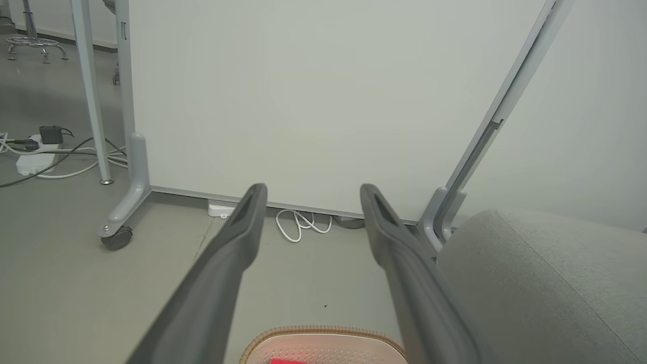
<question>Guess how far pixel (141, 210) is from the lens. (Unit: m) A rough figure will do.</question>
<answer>About 0.75 meters</answer>
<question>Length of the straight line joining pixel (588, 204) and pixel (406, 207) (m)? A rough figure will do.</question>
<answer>About 0.79 meters</answer>
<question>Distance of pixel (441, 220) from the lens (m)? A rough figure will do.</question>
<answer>About 0.93 meters</answer>
